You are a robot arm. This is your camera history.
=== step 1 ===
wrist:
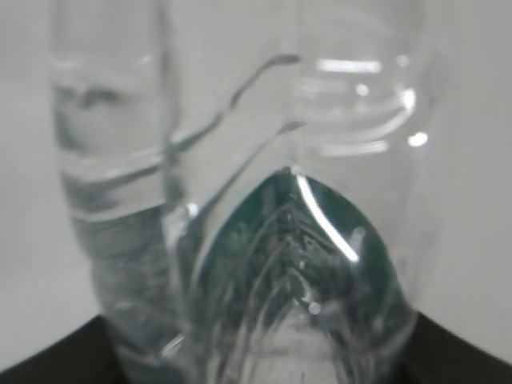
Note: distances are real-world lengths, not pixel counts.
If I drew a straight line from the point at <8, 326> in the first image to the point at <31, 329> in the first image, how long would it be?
around 23 mm
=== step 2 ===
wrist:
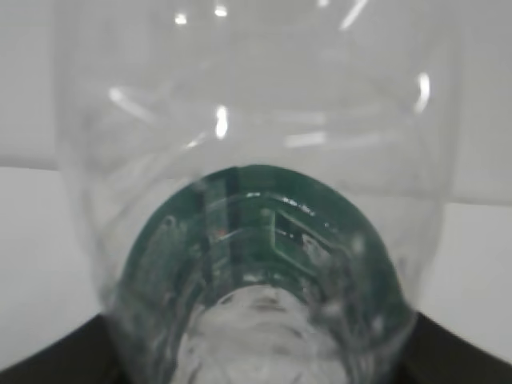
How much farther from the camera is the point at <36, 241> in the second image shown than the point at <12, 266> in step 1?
153 mm
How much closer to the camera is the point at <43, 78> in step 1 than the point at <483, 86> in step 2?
149 mm
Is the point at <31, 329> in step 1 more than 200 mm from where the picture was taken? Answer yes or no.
yes
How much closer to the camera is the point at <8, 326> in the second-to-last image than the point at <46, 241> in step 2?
153 mm
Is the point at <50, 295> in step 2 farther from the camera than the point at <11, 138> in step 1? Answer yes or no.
yes
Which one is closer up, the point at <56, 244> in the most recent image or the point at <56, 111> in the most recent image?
the point at <56, 244> in the most recent image
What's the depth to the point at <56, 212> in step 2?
around 489 mm
